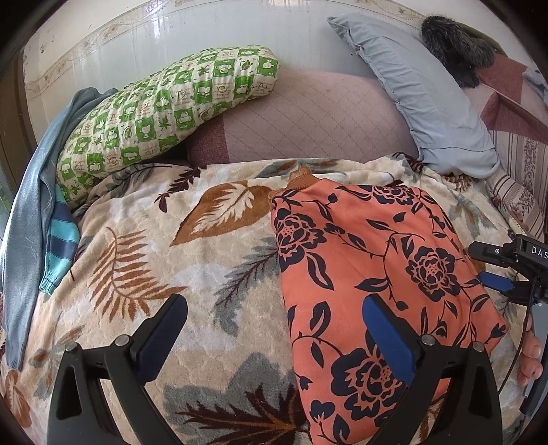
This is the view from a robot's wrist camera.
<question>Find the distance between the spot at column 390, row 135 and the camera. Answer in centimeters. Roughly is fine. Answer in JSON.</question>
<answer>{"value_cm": 40}</answer>
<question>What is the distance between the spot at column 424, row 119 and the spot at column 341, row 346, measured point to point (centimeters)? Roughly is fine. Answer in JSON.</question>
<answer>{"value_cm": 46}</answer>
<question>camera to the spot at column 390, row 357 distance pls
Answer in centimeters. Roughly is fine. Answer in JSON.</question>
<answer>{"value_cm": 7}</answer>
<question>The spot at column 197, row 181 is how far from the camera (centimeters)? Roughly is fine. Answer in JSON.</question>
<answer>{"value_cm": 36}</answer>
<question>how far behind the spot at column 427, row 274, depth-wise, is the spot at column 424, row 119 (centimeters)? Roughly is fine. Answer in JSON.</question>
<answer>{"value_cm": 14}</answer>
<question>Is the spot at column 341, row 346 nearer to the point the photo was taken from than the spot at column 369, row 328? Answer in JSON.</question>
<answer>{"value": false}</answer>
